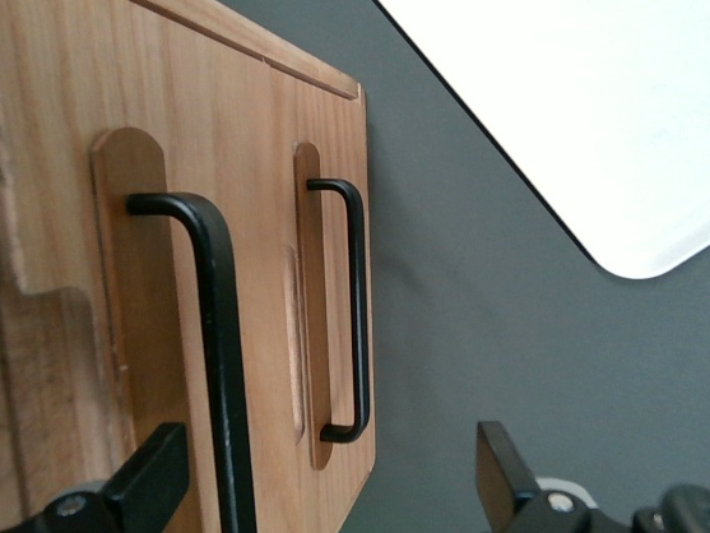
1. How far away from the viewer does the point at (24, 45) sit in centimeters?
Roughly 12.6 centimeters
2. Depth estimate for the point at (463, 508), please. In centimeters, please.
Roughly 44.0 centimeters
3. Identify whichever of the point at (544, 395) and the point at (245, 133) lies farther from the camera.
The point at (544, 395)
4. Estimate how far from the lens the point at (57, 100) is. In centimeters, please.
Roughly 13.5 centimeters
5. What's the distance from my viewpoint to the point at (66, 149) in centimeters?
Roughly 13.8 centimeters
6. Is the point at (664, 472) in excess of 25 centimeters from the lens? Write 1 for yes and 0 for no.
1
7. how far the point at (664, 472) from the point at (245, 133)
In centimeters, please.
Roughly 39.4 centimeters
